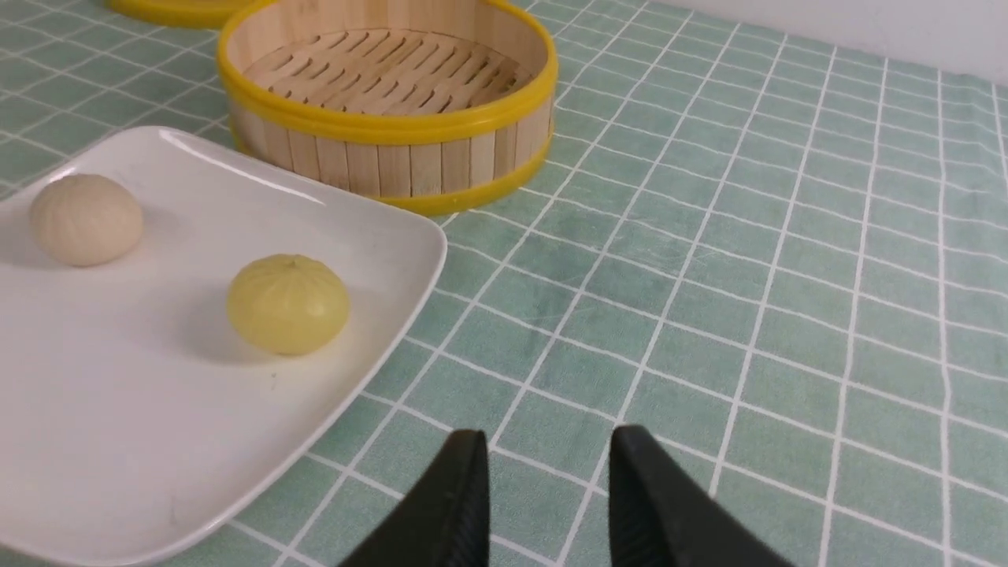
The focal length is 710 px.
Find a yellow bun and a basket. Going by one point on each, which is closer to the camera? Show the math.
Yellow bun: at (289, 304), depth ≈ 32.7 cm
Basket: at (394, 161), depth ≈ 41.7 cm
Depths: 32.7 < 41.7
Closer to the camera: yellow bun
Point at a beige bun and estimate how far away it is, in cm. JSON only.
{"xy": [86, 218], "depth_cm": 36.7}
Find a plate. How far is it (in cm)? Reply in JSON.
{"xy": [157, 441], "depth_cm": 30.9}
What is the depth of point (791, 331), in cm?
39.5
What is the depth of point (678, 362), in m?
0.371
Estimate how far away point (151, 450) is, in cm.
30.6
